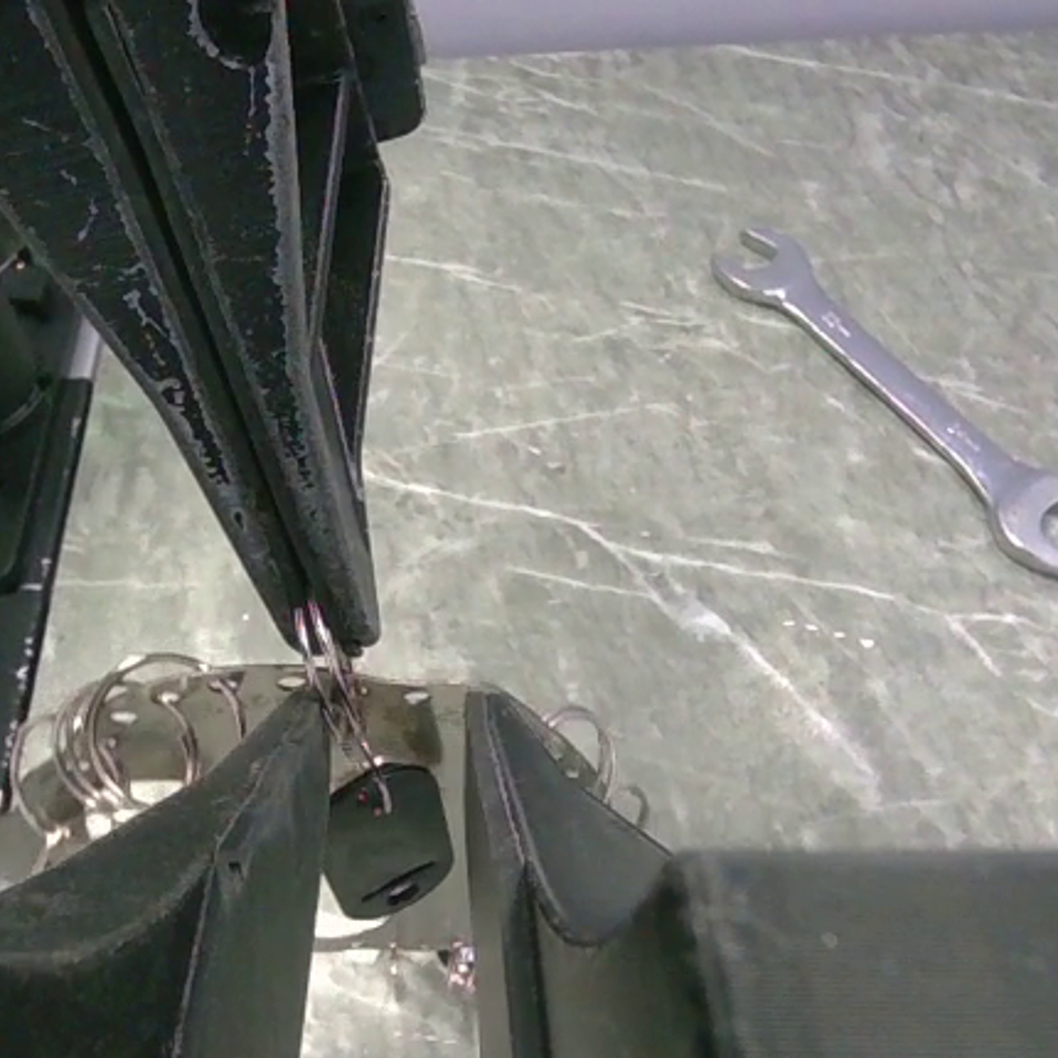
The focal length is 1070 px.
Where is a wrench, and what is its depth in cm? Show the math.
Position in the image: (771, 281)
Edge pixels: (723, 256), (1048, 516)
Apparent size = sqrt((1048 - 723)**2 + (516 - 256)**2) = 416 px
Real size ~ 19.3 cm
Distance from the camera = focal length * real size / apparent size = 1070 * 19.3 / 416 = 49.6 cm
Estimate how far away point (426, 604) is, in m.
0.427
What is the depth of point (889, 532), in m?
0.435
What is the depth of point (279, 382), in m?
0.131
